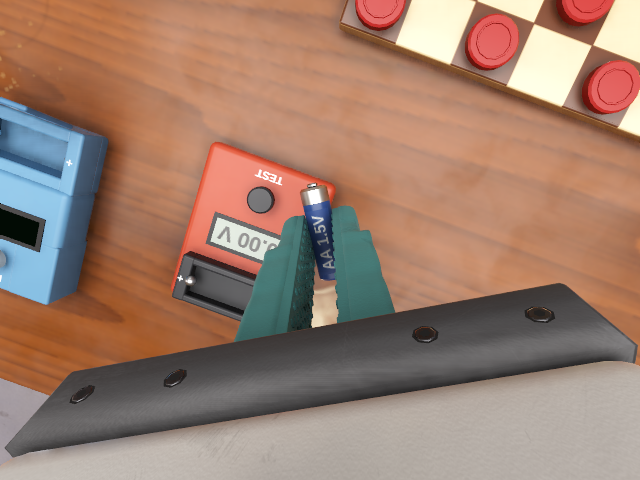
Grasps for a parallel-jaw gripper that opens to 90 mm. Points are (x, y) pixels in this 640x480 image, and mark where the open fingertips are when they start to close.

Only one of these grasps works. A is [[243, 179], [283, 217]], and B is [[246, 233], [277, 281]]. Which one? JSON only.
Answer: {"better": "A", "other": "misses"}

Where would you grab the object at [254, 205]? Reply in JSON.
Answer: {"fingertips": [[253, 170], [271, 228]]}

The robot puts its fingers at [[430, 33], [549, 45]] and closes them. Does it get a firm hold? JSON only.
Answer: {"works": true}

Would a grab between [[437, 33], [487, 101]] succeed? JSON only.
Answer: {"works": false, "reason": "slips"}

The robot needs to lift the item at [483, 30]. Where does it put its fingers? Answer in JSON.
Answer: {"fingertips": [[463, 10], [514, 78]]}

